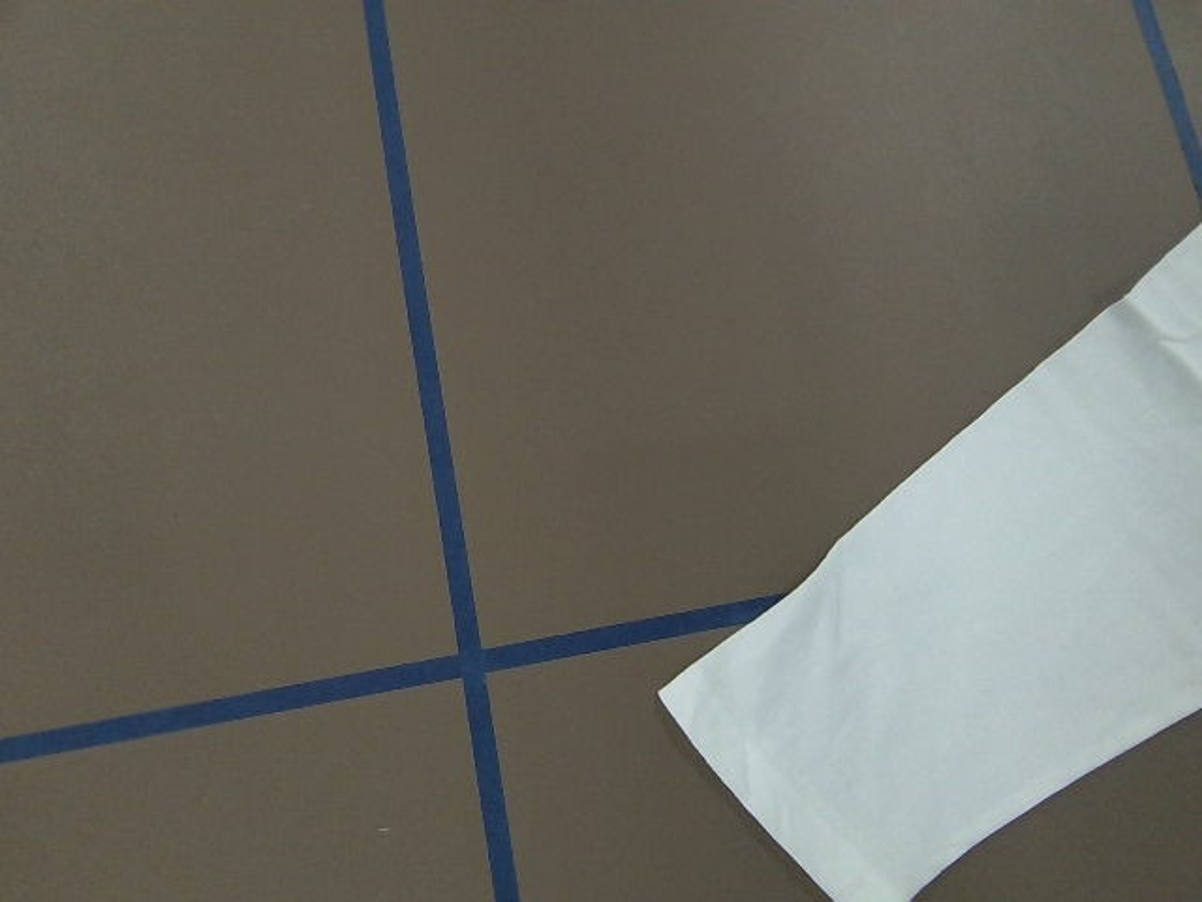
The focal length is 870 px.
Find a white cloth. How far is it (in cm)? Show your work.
Position in the image: (1000, 630)
Endpoints: (926, 463), (1155, 731)
Size in pixels = √((1155 − 926)² + (731 − 463)²) = 353 px
Real size ≈ 15.4 cm
Distance = focal length × real size / size in pixels = 870 × 15.4 / 353 = 38.0 cm
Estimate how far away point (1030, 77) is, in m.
0.448
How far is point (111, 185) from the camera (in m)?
0.407
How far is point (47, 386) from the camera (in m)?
0.387
